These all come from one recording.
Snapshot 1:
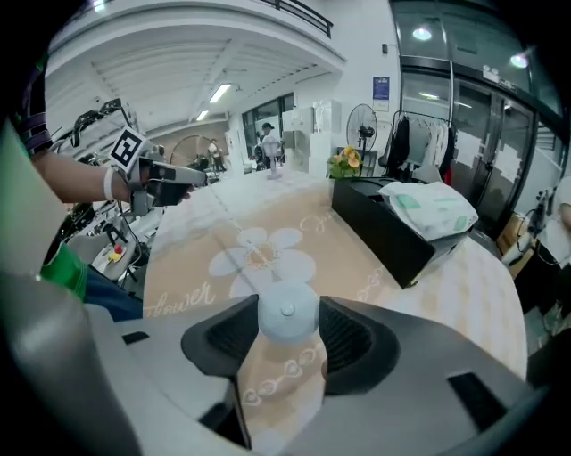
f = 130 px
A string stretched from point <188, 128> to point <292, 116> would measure 15 feet.
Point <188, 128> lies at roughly 13 feet from the camera.
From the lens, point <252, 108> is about 13 feet away.
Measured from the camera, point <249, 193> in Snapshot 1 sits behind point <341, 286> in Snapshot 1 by 1 foot.
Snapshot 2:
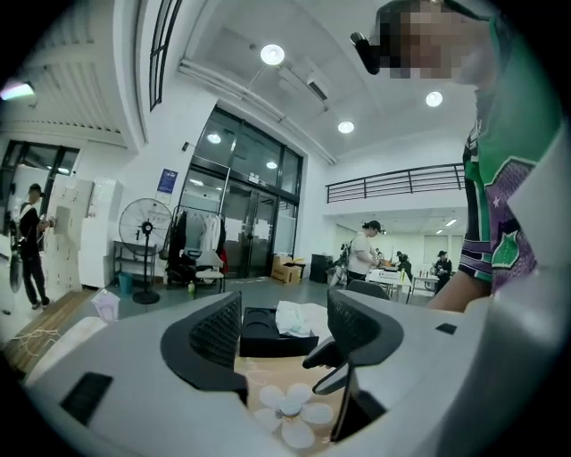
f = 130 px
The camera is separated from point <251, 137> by 12 feet.
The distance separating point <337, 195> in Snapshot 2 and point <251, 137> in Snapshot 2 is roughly 13 feet.
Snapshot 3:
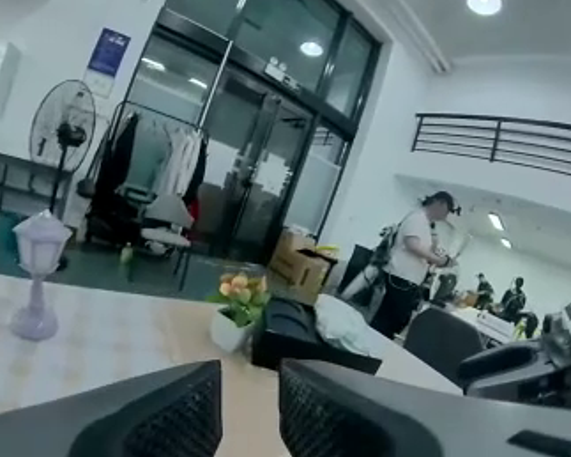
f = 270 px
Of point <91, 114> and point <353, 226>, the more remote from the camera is point <353, 226>.
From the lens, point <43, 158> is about 6 feet away.
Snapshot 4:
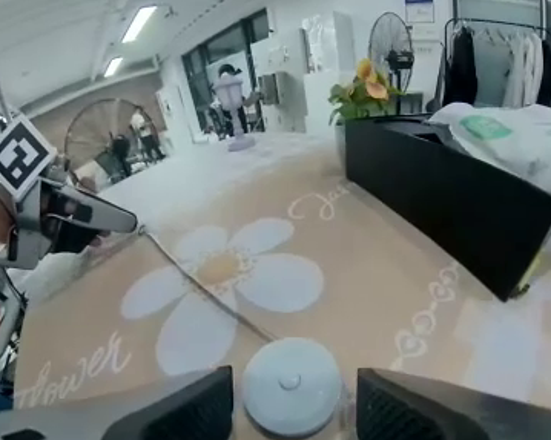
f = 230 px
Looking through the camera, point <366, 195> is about 1 foot away.
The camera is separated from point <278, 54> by 9 feet.
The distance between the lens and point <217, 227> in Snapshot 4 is 1 foot.
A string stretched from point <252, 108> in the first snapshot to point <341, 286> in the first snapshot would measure 21 feet.
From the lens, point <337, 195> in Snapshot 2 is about 17 feet away.
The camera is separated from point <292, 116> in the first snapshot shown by 8 feet.
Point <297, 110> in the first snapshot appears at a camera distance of 8 feet.
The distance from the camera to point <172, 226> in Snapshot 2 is 7 feet.
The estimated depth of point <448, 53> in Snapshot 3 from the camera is 16 feet.
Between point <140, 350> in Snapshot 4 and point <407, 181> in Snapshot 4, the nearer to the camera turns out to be point <140, 350> in Snapshot 4.
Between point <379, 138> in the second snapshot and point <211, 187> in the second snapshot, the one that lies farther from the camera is point <379, 138> in the second snapshot.
